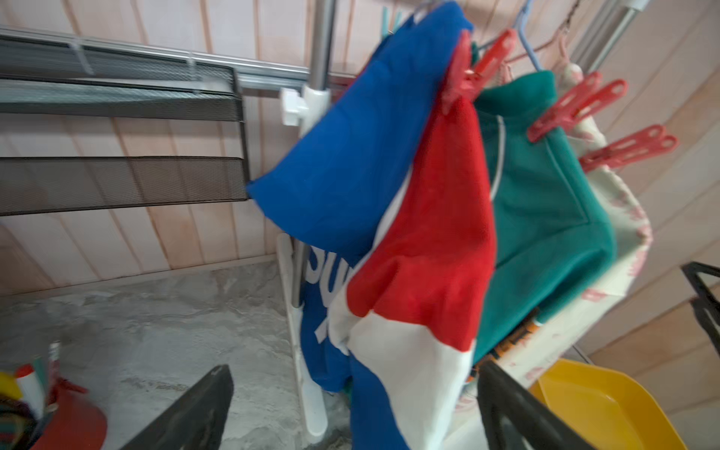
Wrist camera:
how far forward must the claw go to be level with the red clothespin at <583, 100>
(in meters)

~0.123 m

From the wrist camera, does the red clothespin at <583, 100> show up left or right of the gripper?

Right

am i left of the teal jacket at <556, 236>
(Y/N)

Y

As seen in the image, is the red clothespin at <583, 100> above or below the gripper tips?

Above

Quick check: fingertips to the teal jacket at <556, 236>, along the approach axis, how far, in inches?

~3.4 in

